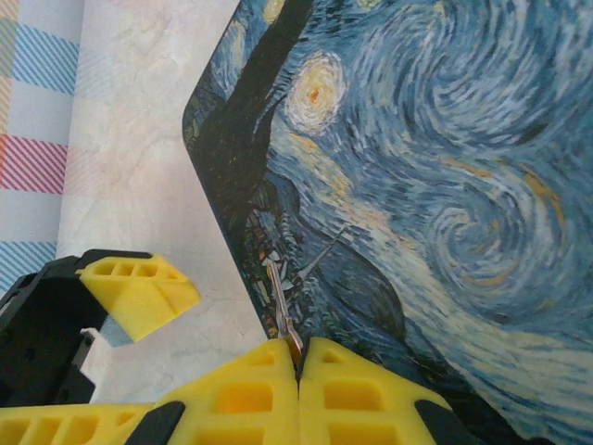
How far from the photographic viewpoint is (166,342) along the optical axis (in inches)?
12.41

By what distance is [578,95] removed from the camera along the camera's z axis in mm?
62

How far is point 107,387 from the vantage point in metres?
0.409

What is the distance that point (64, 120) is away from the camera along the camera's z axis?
2.064 feet

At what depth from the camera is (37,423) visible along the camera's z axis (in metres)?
0.133

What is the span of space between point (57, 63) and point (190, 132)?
24.33 inches

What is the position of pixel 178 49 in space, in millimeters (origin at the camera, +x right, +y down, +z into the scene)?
(-104, -159, 330)

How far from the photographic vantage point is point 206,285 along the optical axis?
276mm

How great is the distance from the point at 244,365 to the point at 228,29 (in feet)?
0.407

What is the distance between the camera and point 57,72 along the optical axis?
0.611 m

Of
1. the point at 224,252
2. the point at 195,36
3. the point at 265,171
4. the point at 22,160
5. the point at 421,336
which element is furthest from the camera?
the point at 22,160

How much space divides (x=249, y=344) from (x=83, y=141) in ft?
1.461

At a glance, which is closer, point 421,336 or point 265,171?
point 421,336

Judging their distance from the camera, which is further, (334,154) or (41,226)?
(41,226)

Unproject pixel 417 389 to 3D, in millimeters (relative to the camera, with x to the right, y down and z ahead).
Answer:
(23, 31, 66)

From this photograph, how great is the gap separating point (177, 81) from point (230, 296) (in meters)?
0.204

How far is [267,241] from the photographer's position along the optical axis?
0.118m

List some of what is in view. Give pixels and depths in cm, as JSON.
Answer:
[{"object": "box lid", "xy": [445, 185], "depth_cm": 7.7}, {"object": "key", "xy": [281, 295], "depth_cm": 11.1}]
